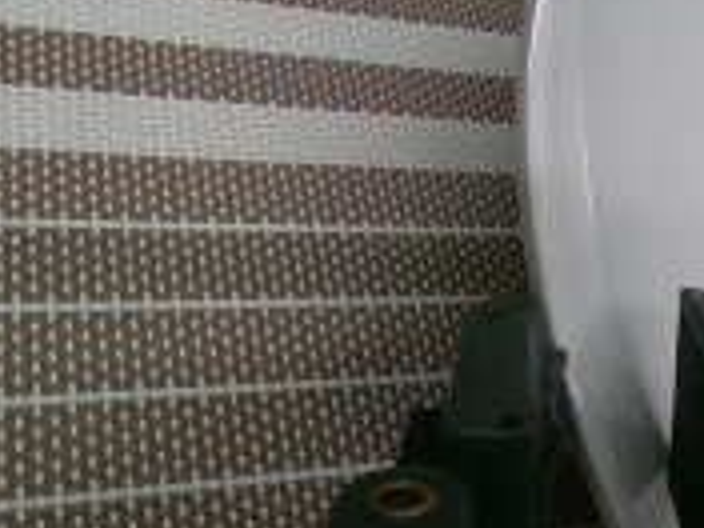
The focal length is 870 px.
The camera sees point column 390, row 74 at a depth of 159mm.
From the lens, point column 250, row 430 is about 119mm away.
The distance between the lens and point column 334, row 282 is 134mm.
